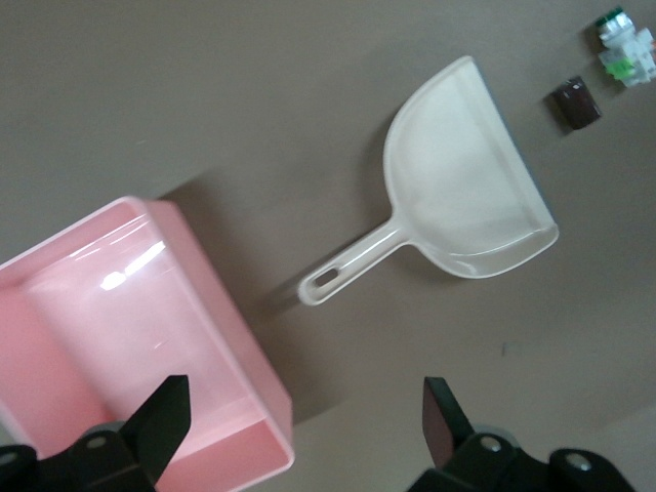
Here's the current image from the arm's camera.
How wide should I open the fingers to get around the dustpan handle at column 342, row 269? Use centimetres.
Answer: Something like 3.1 cm.
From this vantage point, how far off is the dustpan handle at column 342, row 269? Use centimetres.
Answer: That's 40.7 cm.
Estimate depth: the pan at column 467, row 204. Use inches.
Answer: Close to 18.4 in.
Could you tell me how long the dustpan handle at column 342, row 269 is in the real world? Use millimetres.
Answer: 129 mm, roughly.
